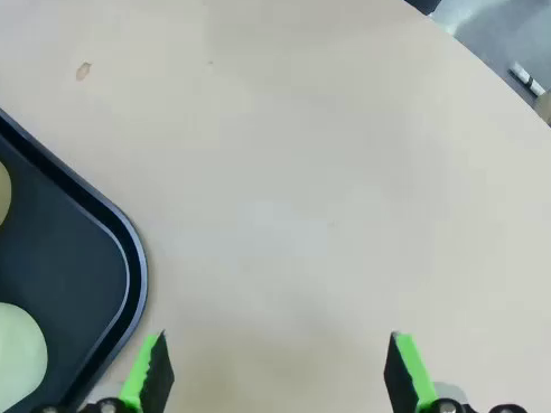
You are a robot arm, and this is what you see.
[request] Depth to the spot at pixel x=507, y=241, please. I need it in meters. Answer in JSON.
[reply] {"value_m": 0.289}
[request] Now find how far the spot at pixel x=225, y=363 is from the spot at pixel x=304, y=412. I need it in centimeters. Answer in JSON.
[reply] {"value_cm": 6.2}
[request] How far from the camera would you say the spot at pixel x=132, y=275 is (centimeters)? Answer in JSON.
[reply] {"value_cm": 23.9}
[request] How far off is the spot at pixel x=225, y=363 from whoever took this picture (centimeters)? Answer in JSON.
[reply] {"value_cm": 23.8}
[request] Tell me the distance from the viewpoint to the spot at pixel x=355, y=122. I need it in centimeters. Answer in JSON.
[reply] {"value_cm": 28.9}
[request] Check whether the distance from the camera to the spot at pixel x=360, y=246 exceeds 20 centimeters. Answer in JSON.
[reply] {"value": true}
